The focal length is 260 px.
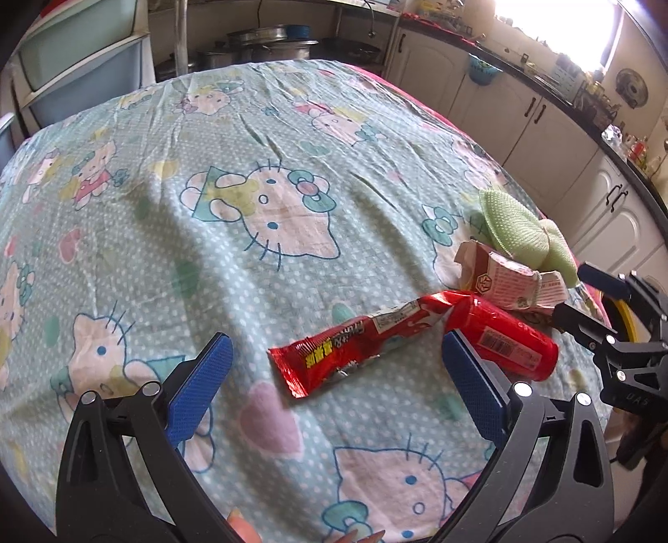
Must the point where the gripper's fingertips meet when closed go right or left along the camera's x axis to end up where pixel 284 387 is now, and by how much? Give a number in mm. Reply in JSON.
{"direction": "left", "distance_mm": 23}

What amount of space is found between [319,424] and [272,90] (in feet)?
1.259

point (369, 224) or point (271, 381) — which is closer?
point (271, 381)

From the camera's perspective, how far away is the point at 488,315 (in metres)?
0.126

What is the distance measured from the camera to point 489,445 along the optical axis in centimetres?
10.7

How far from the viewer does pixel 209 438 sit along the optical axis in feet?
0.297

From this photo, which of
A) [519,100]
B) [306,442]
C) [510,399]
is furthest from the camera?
[519,100]

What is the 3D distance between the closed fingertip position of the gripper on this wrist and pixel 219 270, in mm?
71

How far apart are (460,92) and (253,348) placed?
4.863 ft

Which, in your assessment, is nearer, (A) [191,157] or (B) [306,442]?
(B) [306,442]

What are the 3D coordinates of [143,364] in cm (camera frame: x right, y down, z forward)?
(-9.9, 5.2, 10.0)

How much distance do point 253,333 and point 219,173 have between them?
0.137 m

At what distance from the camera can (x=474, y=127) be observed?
1.102 meters

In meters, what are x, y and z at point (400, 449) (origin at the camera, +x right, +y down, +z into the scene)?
(0.035, 0.095, 0.104)

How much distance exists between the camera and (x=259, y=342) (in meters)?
0.120

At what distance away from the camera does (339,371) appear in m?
0.114

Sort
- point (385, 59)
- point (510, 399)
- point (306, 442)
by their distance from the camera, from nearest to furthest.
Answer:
point (510, 399)
point (306, 442)
point (385, 59)

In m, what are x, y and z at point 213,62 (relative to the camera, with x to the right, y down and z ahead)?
(-0.412, -0.700, 0.607)

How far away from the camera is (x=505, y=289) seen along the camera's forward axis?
0.502 ft

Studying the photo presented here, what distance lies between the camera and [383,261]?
0.167 m

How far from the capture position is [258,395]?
0.343 ft

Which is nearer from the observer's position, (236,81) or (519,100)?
(236,81)

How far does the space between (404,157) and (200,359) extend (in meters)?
0.251

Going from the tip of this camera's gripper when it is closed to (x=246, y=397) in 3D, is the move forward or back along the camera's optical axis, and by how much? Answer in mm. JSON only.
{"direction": "back", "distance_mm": 27}

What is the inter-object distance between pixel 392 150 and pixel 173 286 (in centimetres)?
23.6

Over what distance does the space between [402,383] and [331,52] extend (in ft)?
4.594

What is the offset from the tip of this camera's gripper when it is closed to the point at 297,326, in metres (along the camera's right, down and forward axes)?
(-0.019, -0.002, 0.003)
